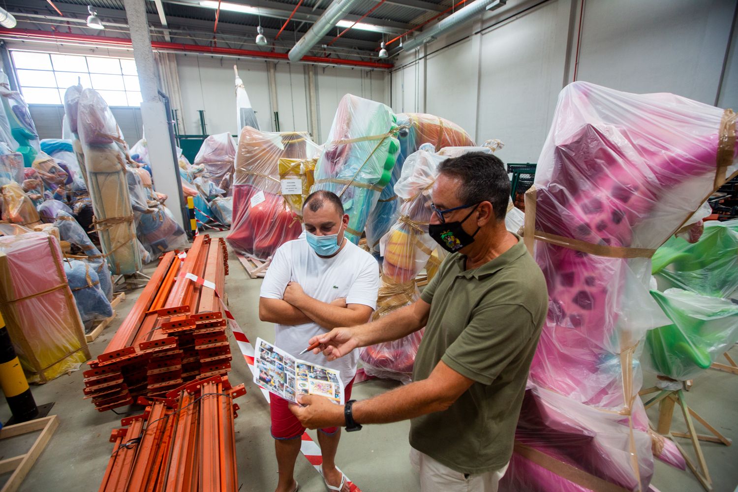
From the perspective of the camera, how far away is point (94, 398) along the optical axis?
2201 millimetres

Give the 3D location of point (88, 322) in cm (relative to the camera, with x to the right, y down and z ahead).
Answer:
(-321, 87, 359)

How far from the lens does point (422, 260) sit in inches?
97.7

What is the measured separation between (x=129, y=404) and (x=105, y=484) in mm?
1175

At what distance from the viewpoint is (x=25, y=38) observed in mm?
8891

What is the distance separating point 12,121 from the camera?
637 centimetres

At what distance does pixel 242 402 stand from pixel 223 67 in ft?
40.8

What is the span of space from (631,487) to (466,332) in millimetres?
1249

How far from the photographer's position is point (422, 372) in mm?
1237

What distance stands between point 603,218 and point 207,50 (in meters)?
12.7

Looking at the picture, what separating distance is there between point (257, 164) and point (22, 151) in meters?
5.21

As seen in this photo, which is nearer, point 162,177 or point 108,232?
point 108,232

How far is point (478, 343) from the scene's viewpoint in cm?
90

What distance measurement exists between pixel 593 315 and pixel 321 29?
9.54 meters

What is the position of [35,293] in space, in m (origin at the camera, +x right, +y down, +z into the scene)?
(-2.81, 0.40, 2.64)

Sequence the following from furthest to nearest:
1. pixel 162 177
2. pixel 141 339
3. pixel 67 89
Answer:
pixel 162 177
pixel 67 89
pixel 141 339

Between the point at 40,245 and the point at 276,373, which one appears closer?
the point at 276,373

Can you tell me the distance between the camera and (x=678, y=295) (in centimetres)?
203

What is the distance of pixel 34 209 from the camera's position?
3.83 metres

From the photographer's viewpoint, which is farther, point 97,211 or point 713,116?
point 97,211

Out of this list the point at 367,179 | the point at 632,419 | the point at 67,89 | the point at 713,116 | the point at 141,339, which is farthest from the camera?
the point at 67,89

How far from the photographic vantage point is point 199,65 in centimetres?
1109

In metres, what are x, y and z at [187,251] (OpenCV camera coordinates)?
(-2.87, 0.08, 4.97)
